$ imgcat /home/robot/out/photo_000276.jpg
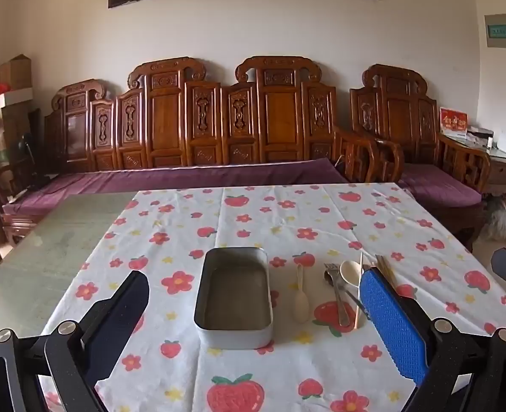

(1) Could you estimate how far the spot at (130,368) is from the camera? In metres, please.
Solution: 0.324 meters.
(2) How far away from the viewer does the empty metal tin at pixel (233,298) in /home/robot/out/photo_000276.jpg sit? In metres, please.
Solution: 0.477 meters.
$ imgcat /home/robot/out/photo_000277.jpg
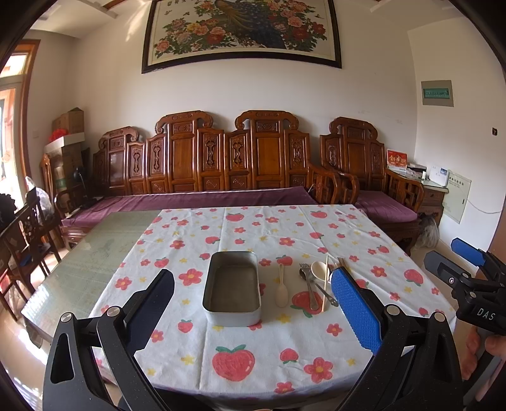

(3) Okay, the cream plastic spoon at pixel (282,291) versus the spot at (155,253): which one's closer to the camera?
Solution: The cream plastic spoon at pixel (282,291).
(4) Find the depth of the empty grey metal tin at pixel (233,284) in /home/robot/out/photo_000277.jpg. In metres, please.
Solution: 0.485 meters.
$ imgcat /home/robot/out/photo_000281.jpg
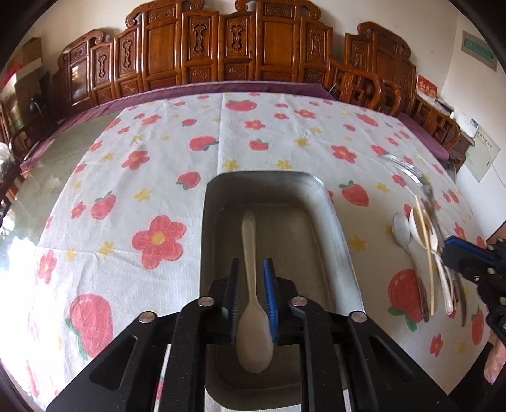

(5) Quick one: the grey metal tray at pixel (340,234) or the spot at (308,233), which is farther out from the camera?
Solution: The spot at (308,233).
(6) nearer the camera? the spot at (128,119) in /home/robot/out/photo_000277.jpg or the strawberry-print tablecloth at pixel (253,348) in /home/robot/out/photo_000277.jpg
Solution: The strawberry-print tablecloth at pixel (253,348) in /home/robot/out/photo_000277.jpg.
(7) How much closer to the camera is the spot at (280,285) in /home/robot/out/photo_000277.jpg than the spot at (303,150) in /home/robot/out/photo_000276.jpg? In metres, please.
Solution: 1.059 meters.
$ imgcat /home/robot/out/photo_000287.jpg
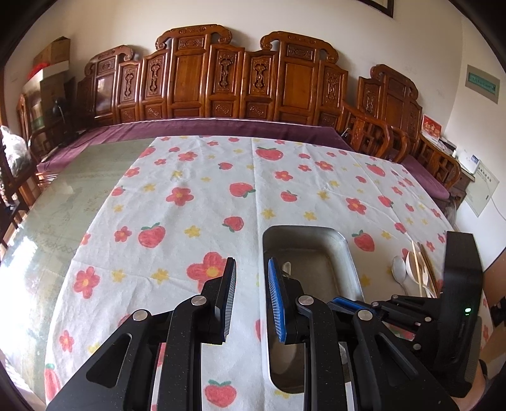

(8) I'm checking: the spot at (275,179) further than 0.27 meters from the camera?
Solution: Yes.
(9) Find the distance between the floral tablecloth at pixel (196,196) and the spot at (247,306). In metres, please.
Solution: 0.237 meters.
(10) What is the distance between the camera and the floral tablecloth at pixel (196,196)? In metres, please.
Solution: 0.377 meters.
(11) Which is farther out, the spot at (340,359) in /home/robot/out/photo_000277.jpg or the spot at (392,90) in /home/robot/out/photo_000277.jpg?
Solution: The spot at (392,90) in /home/robot/out/photo_000277.jpg.
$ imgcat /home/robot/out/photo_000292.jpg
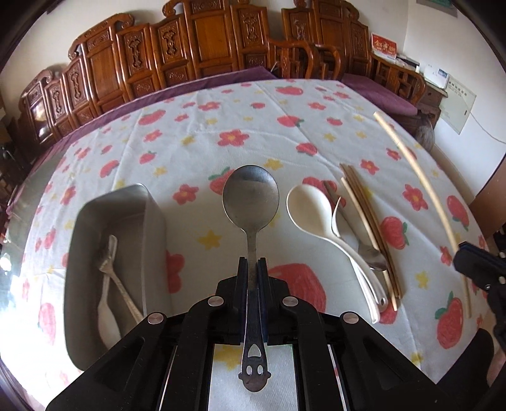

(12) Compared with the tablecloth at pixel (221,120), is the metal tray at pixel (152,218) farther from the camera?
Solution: No.
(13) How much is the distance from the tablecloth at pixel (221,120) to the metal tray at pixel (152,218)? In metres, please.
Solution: 0.271 meters.
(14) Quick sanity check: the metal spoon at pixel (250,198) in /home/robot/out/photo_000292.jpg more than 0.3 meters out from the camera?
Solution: No.
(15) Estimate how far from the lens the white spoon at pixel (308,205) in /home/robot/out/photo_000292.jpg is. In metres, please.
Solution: 0.216 meters.
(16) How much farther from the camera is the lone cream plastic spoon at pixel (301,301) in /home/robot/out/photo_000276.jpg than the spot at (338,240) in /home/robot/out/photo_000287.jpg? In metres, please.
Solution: 0.196 meters.
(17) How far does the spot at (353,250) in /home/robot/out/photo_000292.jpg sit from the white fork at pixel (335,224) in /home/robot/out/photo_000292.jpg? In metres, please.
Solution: 0.037 meters.
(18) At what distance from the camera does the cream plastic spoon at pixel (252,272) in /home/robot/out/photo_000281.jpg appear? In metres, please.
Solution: 0.185 meters.
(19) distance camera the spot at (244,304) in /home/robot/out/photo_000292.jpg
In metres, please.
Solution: 0.081 meters.
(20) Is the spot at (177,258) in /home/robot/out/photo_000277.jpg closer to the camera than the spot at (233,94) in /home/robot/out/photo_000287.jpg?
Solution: Yes.
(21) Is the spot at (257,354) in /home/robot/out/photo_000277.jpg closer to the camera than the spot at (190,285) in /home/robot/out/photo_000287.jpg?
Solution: No.
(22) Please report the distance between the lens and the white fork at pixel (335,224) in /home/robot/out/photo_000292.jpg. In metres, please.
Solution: 0.206 meters.
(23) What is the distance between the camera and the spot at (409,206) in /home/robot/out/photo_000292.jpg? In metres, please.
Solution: 0.230 meters.
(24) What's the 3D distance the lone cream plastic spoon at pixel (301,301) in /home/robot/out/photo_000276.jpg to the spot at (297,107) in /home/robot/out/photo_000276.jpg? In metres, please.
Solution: 1.286 meters.
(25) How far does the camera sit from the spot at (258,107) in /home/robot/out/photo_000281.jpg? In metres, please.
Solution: 0.431 meters.
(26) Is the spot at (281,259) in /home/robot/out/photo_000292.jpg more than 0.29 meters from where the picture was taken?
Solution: No.
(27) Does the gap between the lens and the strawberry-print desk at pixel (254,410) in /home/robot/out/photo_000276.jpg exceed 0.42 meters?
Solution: No.
